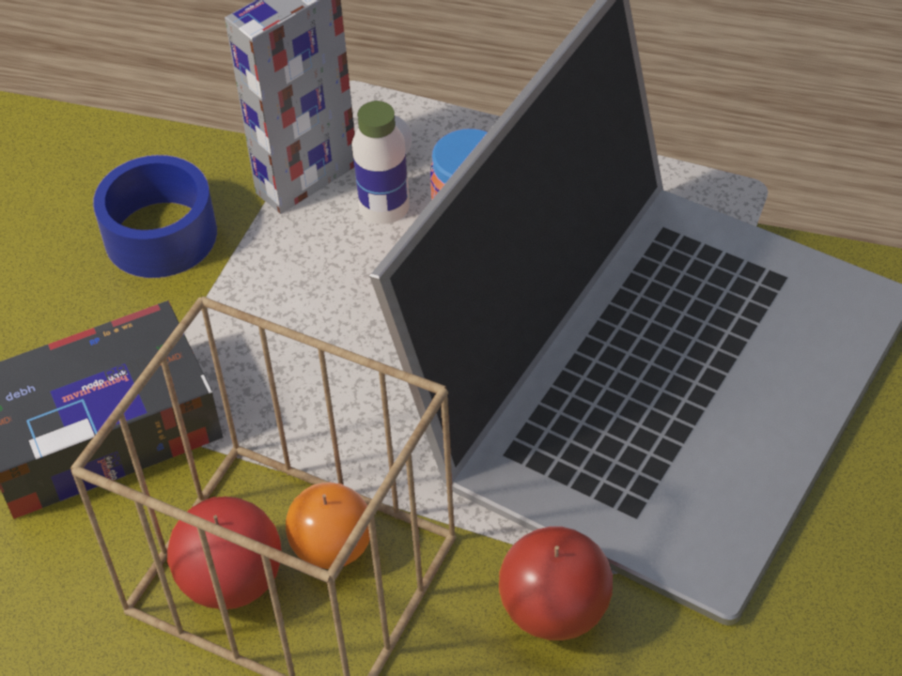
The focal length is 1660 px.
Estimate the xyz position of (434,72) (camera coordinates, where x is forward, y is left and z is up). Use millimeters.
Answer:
(2520, 25, 403)

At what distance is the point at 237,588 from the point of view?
1126mm

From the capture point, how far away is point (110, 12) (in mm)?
2632

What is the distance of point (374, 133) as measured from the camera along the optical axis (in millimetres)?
1323

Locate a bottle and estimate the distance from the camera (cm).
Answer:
(381, 164), 134.1 cm

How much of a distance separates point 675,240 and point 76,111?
552mm

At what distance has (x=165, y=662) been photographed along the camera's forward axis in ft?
3.76

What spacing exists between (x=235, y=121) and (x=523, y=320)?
1314mm

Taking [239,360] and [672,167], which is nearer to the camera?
[239,360]

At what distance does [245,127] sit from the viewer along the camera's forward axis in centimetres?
135.9

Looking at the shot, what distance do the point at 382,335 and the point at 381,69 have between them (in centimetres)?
127.5

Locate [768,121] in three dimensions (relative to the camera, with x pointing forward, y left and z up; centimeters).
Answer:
(243.2, -46.4, 31.7)

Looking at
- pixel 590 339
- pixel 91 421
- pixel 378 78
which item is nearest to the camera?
pixel 91 421

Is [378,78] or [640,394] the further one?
[378,78]

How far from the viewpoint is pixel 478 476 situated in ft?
4.00

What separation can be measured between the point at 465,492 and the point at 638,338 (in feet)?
0.64

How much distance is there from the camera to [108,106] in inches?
98.29

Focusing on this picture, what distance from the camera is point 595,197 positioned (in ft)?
4.25

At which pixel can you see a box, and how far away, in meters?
[293,96], 1.326 meters
